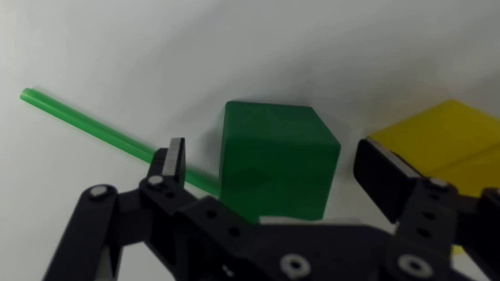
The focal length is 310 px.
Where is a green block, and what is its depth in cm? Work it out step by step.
Location: (279, 158)
Edge pixels: (220, 158), (335, 168)
Size in pixels = √((335 - 220)² + (168 - 158)²) = 115 px
Physical size ≈ 5.4 cm
Distance from the camera = focal length × physical size / size in pixels = 310 × 5.4 / 115 = 14.6 cm
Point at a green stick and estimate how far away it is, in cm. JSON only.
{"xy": [88, 129], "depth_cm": 18.6}
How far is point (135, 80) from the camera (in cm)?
17.6
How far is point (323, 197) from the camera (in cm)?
15.2
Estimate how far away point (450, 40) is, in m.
0.159
